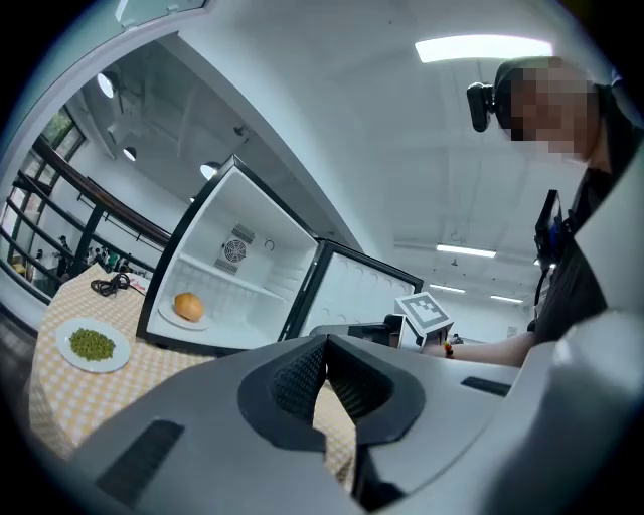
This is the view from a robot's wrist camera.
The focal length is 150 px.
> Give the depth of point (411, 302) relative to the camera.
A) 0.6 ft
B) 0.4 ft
A
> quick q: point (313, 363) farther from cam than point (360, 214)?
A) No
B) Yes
A
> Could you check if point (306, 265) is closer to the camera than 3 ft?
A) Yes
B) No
A
